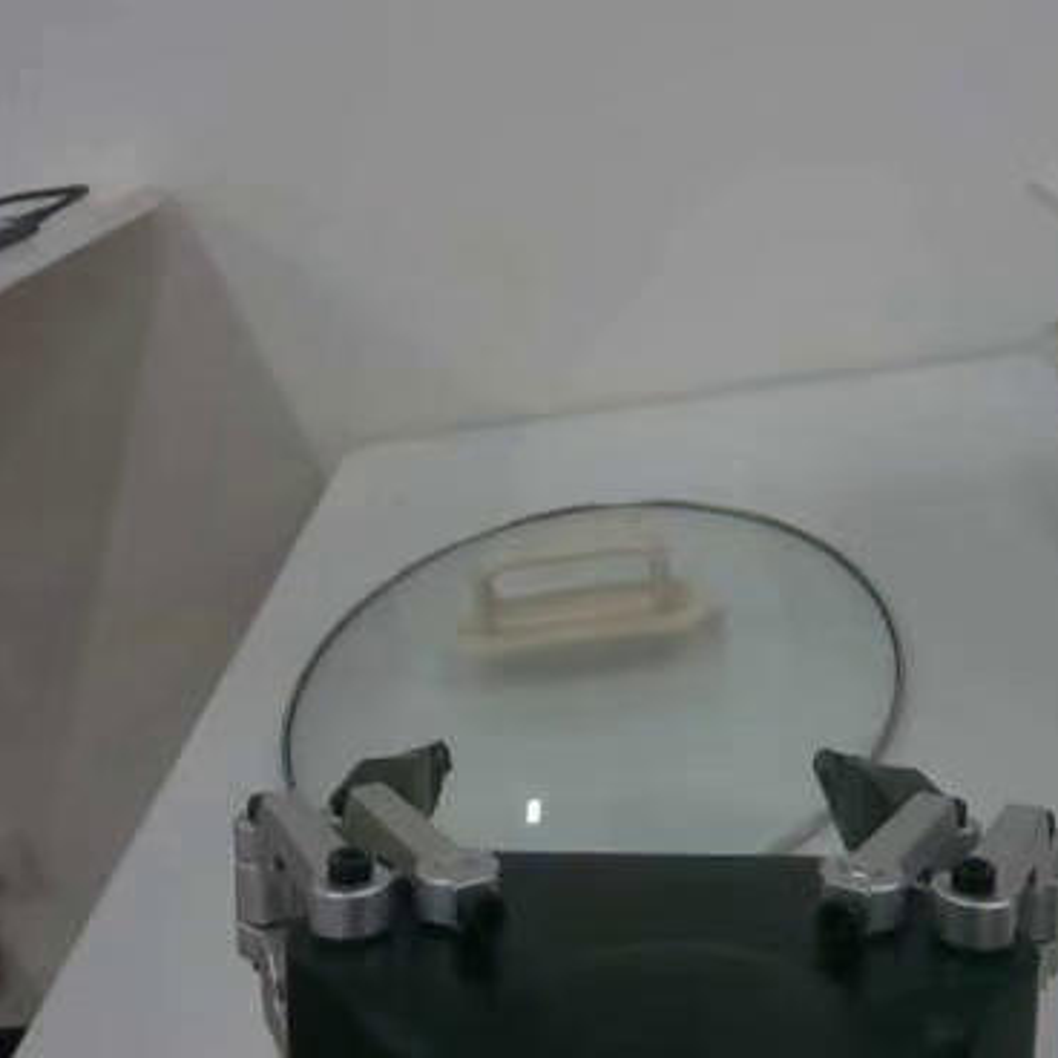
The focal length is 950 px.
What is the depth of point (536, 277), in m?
0.637
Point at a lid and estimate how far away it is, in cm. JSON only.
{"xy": [636, 651], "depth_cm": 44.0}
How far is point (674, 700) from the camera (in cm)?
40.9
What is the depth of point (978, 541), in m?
0.470
